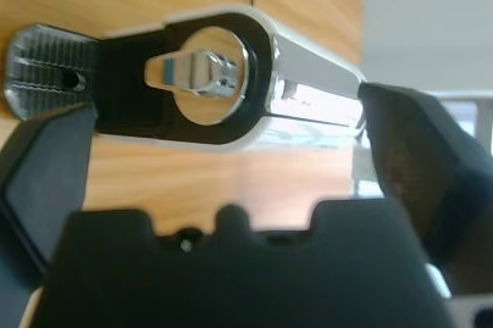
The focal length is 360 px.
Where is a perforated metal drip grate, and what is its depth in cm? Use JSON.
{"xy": [48, 62], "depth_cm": 29.7}
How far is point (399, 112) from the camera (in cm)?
9.7
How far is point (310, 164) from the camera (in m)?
0.810
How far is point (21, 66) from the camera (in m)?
0.280
